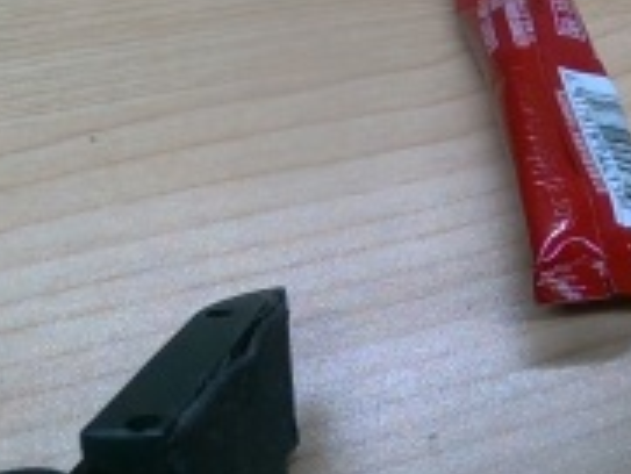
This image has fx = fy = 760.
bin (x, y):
can't see any bin
